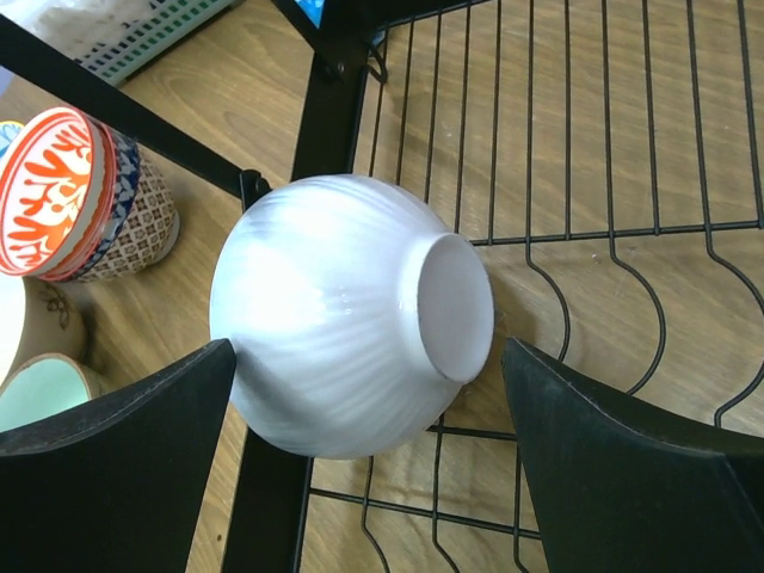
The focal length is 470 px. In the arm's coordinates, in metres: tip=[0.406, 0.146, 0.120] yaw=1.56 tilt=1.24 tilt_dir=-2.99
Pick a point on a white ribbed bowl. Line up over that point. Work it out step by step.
White ribbed bowl: pixel (351, 305)
Where the gripper would land: (366, 351)
Gap right in the picture: about 0.006 m (as if seen from straight overhead; perspective puts the point's pixel left of the landing spot)
Gap up in the picture: about 0.008 m
Picture right, in the arm's axes = (cos(yaw), sin(yaw)) = (cos(1.56), sin(1.56)) = (0.011, 1.000)
Picture up, in the arm's axes = (-sin(yaw), cos(yaw)) = (-1.000, 0.011)
Move = gap right * picture right + gap up * picture up = 0.006 * (0.011, 1.000) + 0.008 * (-1.000, 0.011) = (-0.008, 0.006) m
Goal = tip + move = (0.406, 0.146) + (-0.008, 0.006) = (0.398, 0.152) m
Length of the move = sqrt((-0.008)^2 + 0.006^2) = 0.010 m
Lined up before the move (within 0.02 m)? 0.010 < 0.02, so yes
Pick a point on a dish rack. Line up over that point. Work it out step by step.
Dish rack: pixel (507, 158)
Where the gripper would land: (366, 351)
Gap right in the picture: about 0.037 m
Gap up in the picture: about 0.122 m
Picture right, in the arm's axes = (cos(yaw), sin(yaw)) = (cos(1.56), sin(1.56)) = (0.011, 1.000)
Picture up, in the arm's axes = (-sin(yaw), cos(yaw)) = (-1.000, 0.011)
Move = gap right * picture right + gap up * picture up = 0.037 * (0.011, 1.000) + 0.122 * (-1.000, 0.011) = (-0.122, 0.038) m
Goal = tip + move = (0.406, 0.146) + (-0.122, 0.038) = (0.284, 0.184) m
Length of the move = sqrt((-0.122)^2 + 0.038^2) = 0.128 m
Lined up before the move (within 0.02 m)? 0.128 >= 0.02, so no
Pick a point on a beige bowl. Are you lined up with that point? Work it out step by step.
Beige bowl: pixel (41, 319)
Where the gripper would land: (366, 351)
Gap right in the picture: about -0.288 m
Gap up in the picture: about 0.059 m
Picture right, in the arm's axes = (cos(yaw), sin(yaw)) = (cos(1.56), sin(1.56)) = (0.011, 1.000)
Picture up, in the arm's axes = (-sin(yaw), cos(yaw)) = (-1.000, 0.011)
Move = gap right * picture right + gap up * picture up = -0.288 * (0.011, 1.000) + 0.059 * (-1.000, 0.011) = (-0.062, -0.287) m
Goal = tip + move = (0.406, 0.146) + (-0.062, -0.287) = (0.344, -0.141) m
Length of the move = sqrt((-0.062)^2 + (-0.287)^2) = 0.294 m
Lined up (within 0.02 m)? 0.294 >= 0.02, so no
